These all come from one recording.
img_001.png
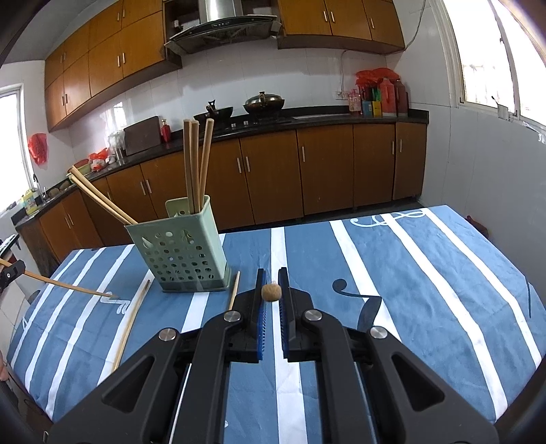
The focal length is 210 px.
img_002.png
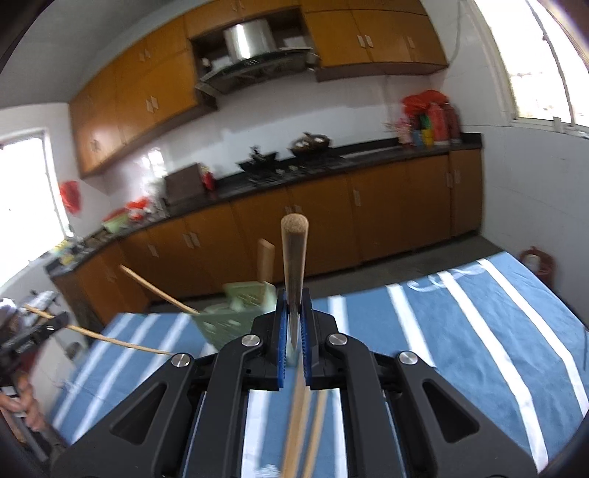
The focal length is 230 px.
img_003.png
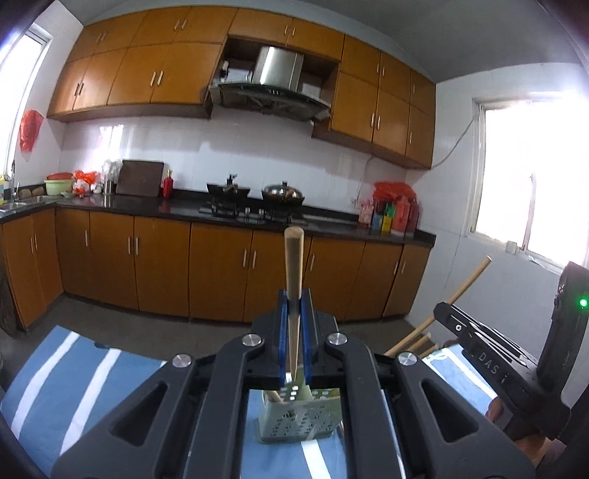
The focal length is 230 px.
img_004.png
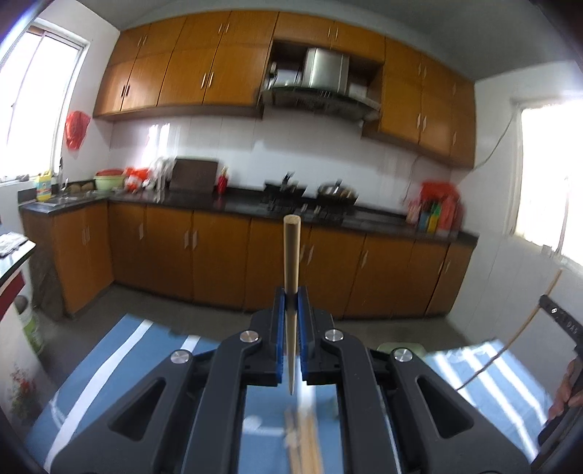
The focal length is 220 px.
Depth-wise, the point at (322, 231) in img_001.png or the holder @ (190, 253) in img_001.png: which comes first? holder @ (190, 253) in img_001.png
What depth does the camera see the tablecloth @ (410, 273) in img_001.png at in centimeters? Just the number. 29.6
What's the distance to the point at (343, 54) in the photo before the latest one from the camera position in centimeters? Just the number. 135.6
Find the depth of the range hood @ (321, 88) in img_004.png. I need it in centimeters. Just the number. 126.9
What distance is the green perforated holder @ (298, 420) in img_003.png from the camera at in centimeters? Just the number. 24.4
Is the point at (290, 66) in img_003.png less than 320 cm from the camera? yes
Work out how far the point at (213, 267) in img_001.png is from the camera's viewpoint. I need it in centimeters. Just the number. 30.6
